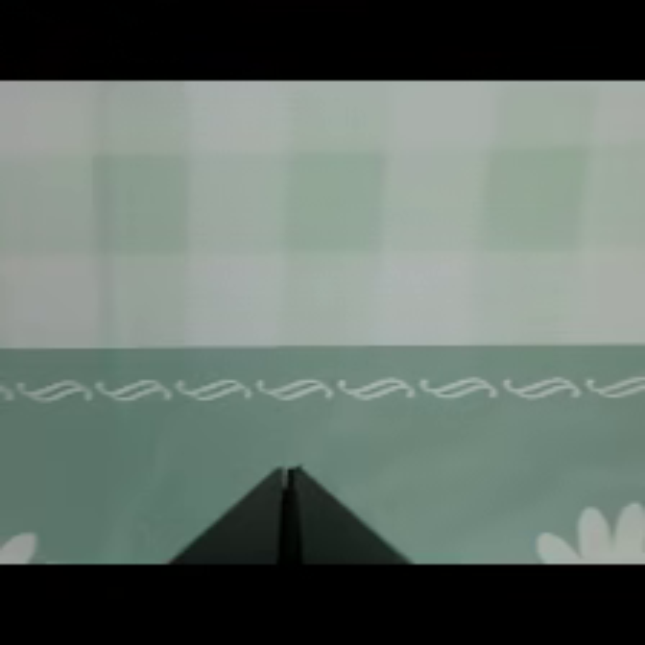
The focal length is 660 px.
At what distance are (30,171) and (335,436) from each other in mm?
185

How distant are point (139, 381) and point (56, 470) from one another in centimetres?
6.4

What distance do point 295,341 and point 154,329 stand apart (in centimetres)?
6.6

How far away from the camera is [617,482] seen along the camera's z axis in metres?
0.314

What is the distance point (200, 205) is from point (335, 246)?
0.208 feet

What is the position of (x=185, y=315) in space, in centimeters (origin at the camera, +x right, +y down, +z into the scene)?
(-4.4, -2.0, 30.7)

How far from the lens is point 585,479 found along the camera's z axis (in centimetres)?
31.4

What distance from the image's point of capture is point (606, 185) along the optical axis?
285 mm

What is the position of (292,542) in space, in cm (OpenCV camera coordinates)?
(0.3, 5.0, 18.0)

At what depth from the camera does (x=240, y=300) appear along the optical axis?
304 millimetres

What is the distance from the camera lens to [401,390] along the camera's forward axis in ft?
1.019

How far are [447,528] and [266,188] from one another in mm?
184

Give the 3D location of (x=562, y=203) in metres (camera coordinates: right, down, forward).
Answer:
(0.123, -0.068, 0.287)

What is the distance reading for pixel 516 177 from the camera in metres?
0.286

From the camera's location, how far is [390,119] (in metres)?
0.283

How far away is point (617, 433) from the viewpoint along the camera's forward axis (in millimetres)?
310

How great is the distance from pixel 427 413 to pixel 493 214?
0.095 meters

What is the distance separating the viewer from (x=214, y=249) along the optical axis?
300mm
